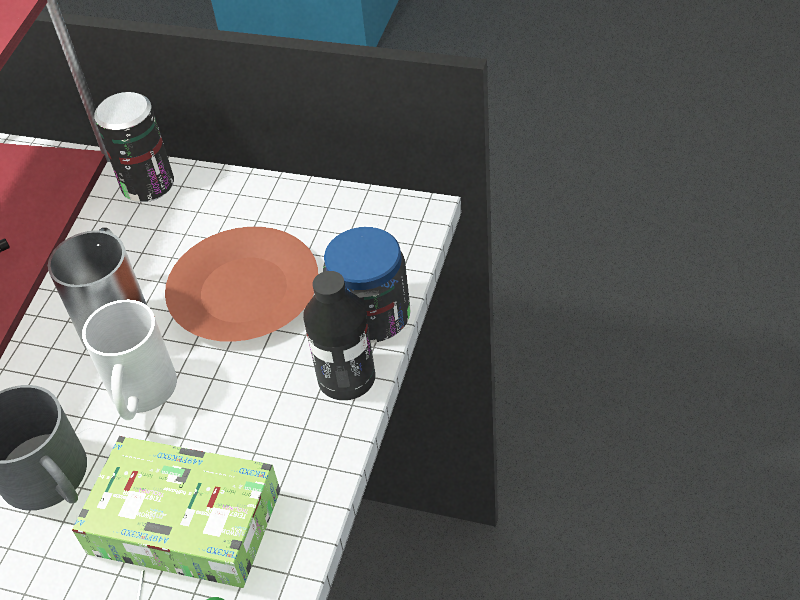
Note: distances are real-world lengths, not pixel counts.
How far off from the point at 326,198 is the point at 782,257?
1.45m

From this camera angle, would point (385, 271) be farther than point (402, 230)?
No

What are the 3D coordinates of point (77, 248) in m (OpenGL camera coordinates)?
(-0.338, 0.054, -1.153)

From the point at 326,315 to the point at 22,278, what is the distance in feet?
1.38

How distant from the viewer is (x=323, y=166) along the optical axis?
4.773 feet

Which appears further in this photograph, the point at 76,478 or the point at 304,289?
the point at 304,289

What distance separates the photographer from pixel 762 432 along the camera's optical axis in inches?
84.13

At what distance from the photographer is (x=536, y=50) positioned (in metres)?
2.99

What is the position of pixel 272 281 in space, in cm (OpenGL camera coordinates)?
(-14.2, 2.1, -122.9)

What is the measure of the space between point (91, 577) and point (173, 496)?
0.352 ft

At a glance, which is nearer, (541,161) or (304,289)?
(304,289)

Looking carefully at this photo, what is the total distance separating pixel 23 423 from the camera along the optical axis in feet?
3.59

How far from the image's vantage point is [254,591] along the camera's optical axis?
0.99 metres

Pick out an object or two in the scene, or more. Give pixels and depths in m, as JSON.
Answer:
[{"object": "mug", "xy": [45, 464], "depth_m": 1.007}]

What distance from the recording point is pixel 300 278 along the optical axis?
3.999 feet

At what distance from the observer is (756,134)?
8.852 ft

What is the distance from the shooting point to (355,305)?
3.440 ft

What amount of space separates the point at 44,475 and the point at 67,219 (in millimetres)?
388
